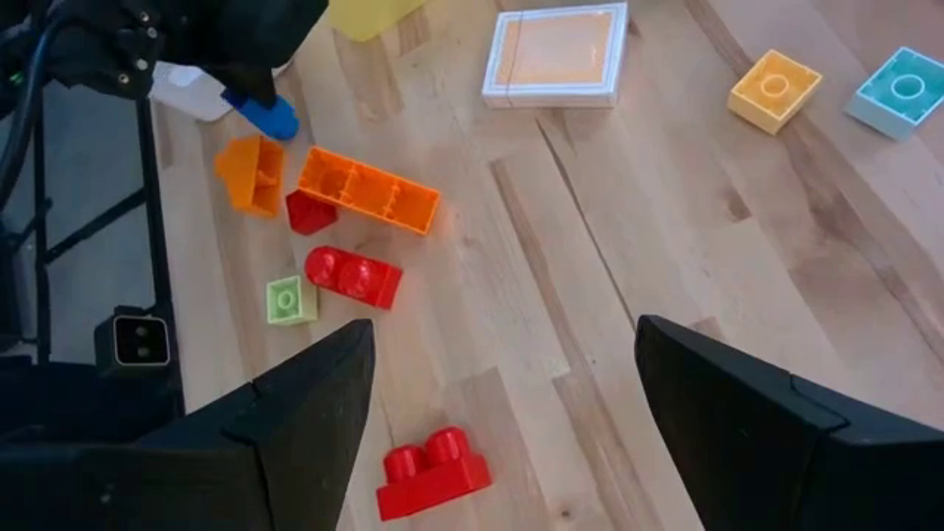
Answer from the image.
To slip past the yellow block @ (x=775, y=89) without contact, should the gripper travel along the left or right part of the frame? Left.
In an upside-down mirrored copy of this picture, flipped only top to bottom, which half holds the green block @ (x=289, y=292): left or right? Left.
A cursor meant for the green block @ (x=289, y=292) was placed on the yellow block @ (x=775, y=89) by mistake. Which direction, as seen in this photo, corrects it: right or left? Left.
